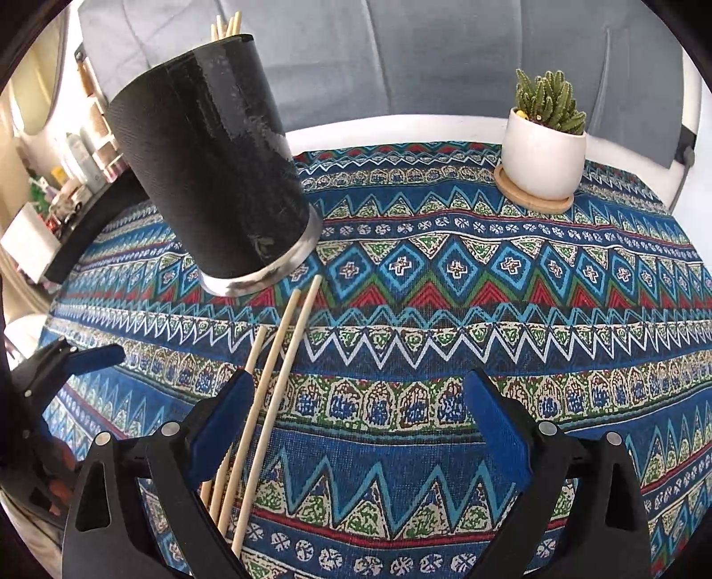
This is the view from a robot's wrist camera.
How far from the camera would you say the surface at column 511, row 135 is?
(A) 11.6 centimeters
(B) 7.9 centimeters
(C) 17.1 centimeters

(C) 17.1 centimeters

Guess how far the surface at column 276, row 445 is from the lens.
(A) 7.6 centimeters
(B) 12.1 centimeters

(B) 12.1 centimeters

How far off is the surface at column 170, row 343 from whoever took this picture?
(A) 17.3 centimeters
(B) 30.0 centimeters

(A) 17.3 centimeters

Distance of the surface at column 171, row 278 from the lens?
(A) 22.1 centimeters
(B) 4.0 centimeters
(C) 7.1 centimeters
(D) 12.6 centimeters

(A) 22.1 centimeters

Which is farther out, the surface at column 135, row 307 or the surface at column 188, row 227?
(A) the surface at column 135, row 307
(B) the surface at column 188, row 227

(A) the surface at column 135, row 307

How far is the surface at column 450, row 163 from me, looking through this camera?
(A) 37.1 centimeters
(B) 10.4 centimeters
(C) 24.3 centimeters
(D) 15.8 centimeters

(C) 24.3 centimeters

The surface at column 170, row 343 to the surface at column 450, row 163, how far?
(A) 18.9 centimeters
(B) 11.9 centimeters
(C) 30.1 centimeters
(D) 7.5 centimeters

(C) 30.1 centimeters

